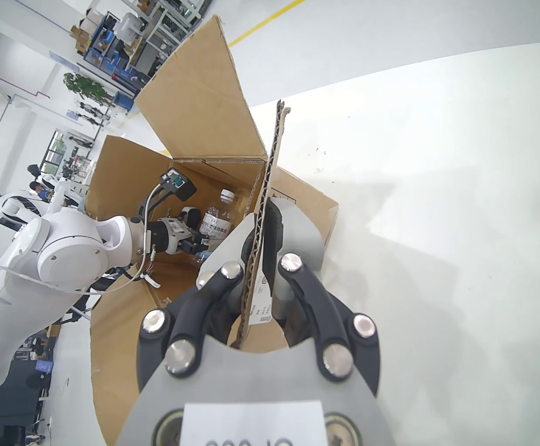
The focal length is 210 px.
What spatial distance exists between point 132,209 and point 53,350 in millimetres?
5319

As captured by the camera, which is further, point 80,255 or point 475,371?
point 80,255

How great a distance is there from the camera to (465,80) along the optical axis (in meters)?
0.262

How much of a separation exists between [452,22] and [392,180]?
1.353 m

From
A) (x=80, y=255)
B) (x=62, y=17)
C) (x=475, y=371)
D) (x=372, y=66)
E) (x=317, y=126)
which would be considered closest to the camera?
(x=475, y=371)

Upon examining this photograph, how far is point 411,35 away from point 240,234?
1597mm

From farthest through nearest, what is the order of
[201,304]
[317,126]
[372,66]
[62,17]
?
[62,17] → [372,66] → [317,126] → [201,304]

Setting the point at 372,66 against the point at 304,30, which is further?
the point at 304,30

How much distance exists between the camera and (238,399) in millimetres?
51

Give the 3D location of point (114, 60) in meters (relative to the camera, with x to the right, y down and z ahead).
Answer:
(-3.223, -3.353, 3.840)

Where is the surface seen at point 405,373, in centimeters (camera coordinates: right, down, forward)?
(15.6, 17.3, 23.5)

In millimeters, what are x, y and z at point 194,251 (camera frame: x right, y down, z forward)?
(-139, 53, 376)

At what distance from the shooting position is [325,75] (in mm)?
1335

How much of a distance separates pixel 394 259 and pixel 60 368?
484.5 centimetres

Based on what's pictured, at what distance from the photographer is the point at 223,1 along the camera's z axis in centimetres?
317.8

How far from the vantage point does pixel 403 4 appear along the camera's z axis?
43.37 inches

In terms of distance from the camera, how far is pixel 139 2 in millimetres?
3304

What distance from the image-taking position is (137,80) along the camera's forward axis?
406.6 cm

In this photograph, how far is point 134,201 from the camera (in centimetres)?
36.3

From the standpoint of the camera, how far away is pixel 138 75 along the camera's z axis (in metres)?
3.988

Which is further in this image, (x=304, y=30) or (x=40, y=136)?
(x=40, y=136)

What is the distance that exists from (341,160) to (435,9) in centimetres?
144.8

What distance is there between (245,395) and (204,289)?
36 millimetres
